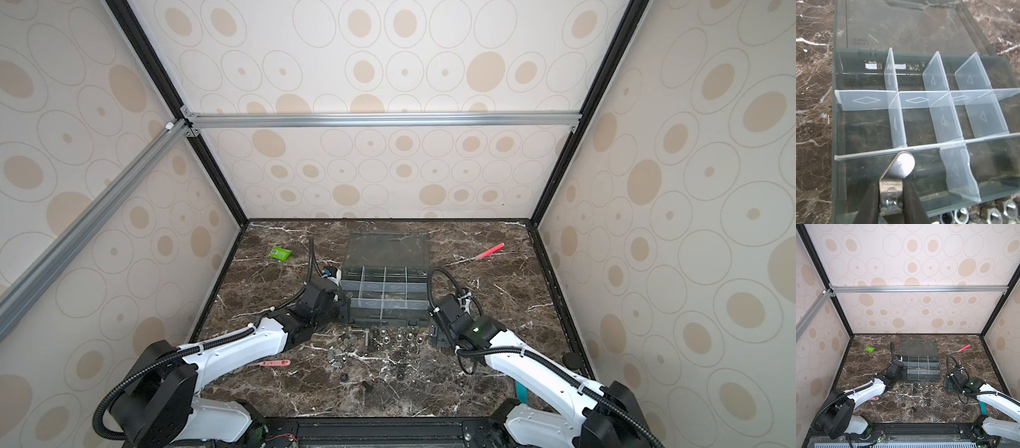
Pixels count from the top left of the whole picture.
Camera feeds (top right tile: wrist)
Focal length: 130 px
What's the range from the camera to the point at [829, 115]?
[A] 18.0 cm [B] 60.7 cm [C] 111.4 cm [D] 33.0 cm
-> [A] 18.0 cm
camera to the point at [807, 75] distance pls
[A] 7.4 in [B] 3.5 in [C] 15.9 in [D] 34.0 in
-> [A] 7.4 in
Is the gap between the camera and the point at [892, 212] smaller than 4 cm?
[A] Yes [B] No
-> [B] No
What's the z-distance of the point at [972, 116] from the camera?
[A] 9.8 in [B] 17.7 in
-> [A] 9.8 in
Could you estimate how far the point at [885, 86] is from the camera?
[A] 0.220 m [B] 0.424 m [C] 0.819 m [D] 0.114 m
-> [A] 0.220 m
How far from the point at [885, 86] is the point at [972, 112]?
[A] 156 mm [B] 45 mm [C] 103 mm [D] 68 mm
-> [A] 156 mm
